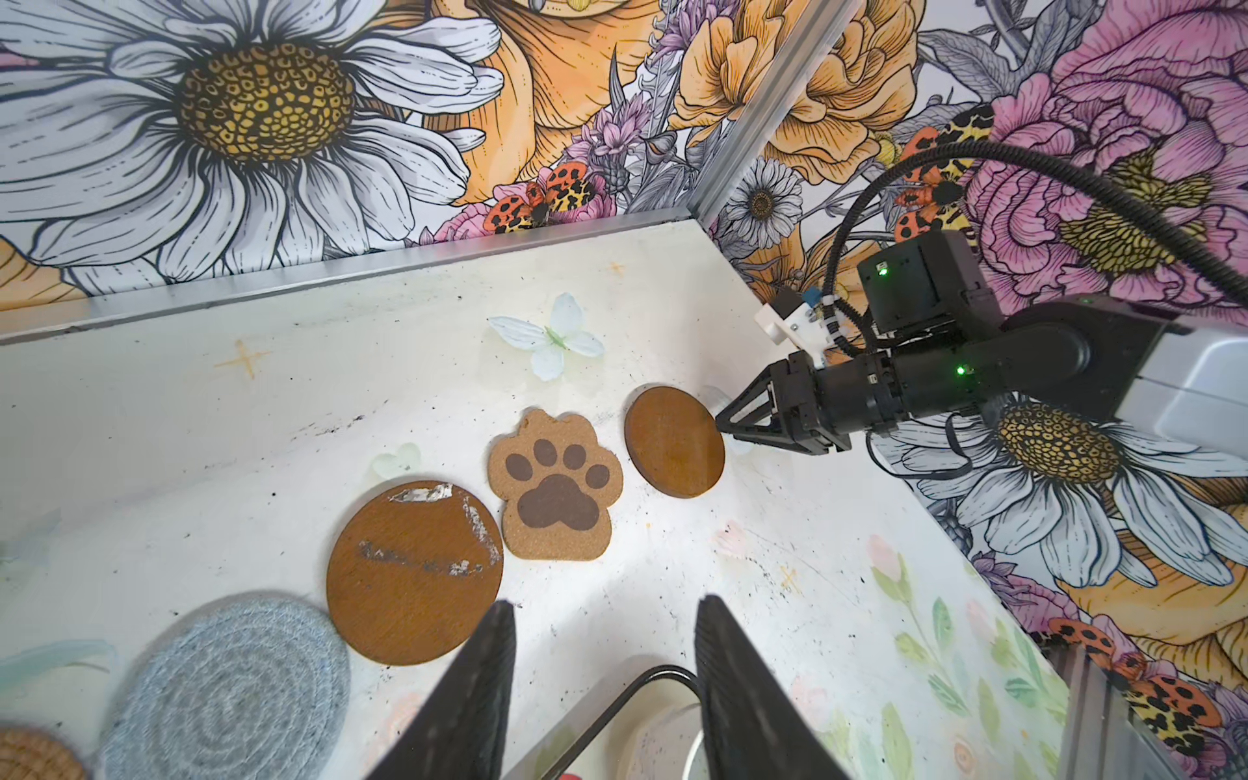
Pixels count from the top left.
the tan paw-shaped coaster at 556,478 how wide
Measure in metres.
0.114
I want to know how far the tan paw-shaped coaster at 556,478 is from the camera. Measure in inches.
14.6
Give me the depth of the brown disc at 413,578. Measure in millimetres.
291
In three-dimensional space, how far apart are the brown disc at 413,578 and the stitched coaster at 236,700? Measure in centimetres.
9.8
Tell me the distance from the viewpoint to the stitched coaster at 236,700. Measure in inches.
9.3
